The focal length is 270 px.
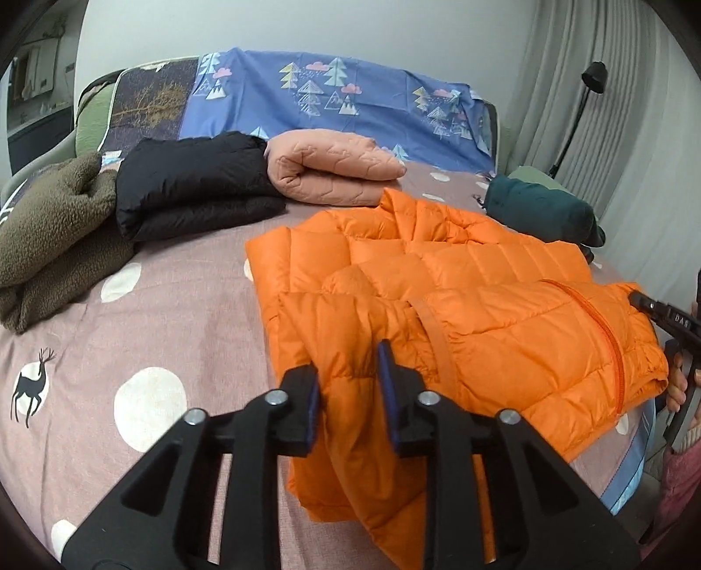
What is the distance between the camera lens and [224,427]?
6.8cm

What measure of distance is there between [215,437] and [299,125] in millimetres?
1104

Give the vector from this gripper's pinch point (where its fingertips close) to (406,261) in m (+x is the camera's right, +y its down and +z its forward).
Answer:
(0.046, -0.050, 0.085)

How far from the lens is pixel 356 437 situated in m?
0.094

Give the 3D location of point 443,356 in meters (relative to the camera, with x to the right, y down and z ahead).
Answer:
(0.046, 0.037, 0.124)

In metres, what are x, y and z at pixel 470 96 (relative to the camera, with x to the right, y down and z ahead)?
(0.608, -0.934, 1.038)

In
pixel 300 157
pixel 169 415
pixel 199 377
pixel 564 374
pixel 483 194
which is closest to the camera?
pixel 564 374

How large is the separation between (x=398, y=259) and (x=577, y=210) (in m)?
0.470

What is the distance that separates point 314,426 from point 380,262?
15.1 cm

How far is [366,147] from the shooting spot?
39.7cm

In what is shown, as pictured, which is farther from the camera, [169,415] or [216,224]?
[216,224]

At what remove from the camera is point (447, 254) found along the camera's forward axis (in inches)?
9.06

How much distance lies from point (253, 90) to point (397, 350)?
114.8 cm

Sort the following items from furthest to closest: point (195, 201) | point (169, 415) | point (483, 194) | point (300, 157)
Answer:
point (483, 194) → point (300, 157) → point (195, 201) → point (169, 415)

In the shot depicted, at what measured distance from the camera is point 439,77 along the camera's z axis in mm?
1081

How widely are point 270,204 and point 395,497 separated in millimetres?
341

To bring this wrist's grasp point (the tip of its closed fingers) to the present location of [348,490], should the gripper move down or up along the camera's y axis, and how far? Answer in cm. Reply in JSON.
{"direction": "down", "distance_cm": 5.1}

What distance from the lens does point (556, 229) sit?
436 millimetres

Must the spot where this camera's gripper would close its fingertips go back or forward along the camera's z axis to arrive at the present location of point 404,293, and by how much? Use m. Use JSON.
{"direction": "forward", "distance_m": 0.057}

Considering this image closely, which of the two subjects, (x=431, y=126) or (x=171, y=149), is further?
(x=431, y=126)

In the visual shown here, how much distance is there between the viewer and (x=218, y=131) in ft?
2.669

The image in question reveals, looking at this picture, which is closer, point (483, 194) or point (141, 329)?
point (141, 329)

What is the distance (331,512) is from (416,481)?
5.0 cm

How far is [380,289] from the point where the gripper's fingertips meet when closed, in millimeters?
66

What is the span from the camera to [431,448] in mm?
65

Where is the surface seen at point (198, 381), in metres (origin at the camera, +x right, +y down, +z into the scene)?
(-0.114, 0.076, 0.170)

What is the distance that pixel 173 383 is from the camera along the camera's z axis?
163 millimetres
